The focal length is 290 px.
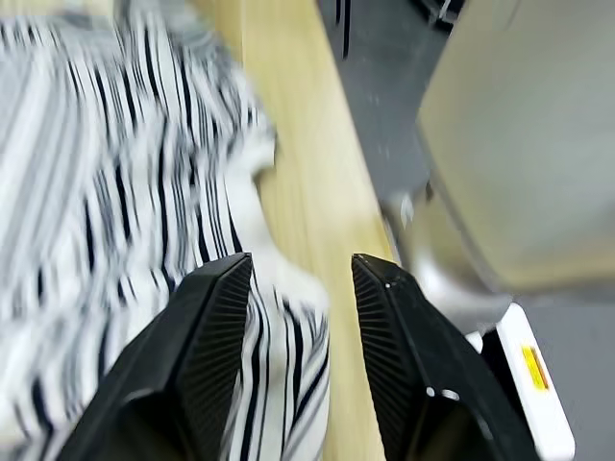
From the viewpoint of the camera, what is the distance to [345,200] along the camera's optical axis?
225 millimetres

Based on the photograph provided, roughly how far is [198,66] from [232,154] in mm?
102

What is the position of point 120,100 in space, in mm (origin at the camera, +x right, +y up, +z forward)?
(-133, 103, 206)

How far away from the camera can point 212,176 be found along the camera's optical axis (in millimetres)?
194

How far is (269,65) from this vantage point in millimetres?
285

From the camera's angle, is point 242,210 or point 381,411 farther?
point 242,210

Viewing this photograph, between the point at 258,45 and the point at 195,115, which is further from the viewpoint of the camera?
the point at 258,45

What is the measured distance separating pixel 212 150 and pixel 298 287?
11.6cm

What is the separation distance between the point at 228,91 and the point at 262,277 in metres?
0.169

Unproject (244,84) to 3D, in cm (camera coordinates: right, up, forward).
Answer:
(-5.6, 14.0, 25.3)

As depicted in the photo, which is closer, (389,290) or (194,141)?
(389,290)

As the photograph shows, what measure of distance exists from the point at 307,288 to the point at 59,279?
0.121m

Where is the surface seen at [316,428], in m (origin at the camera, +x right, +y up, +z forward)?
(0.003, -0.084, 0.135)

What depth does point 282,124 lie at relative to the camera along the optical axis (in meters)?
0.246

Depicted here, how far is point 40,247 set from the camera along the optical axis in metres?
0.141

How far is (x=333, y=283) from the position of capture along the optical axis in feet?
0.594

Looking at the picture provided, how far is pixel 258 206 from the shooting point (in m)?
0.193

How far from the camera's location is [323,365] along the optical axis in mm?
149

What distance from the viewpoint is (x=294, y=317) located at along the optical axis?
0.156 meters

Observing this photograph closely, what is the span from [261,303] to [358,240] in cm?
8.8

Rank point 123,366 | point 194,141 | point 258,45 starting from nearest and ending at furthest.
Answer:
point 123,366 → point 194,141 → point 258,45

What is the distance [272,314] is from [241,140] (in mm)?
135

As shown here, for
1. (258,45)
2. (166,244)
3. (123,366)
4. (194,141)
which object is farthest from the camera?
(258,45)
